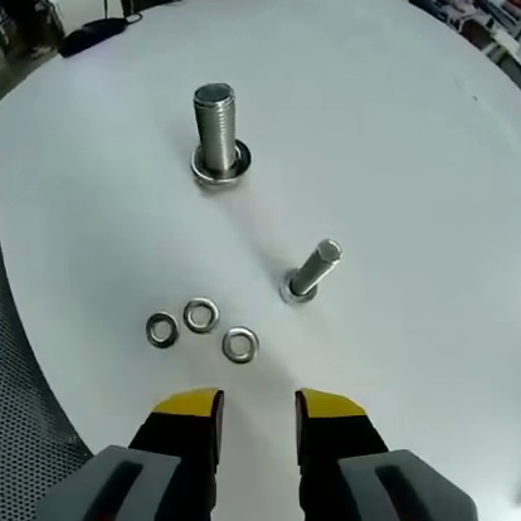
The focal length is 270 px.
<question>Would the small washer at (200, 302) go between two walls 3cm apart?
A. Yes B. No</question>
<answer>A.</answer>
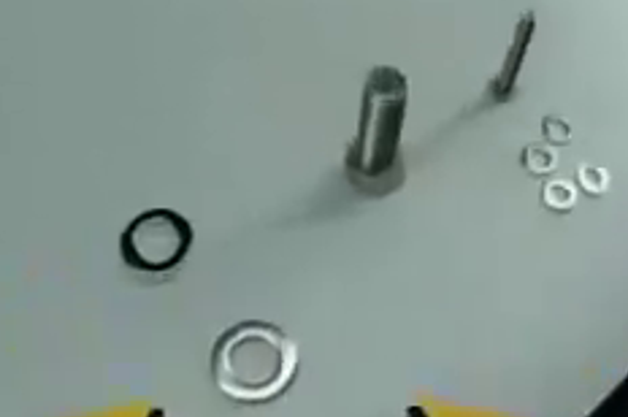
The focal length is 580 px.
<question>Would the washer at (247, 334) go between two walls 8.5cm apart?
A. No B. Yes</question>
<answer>B.</answer>
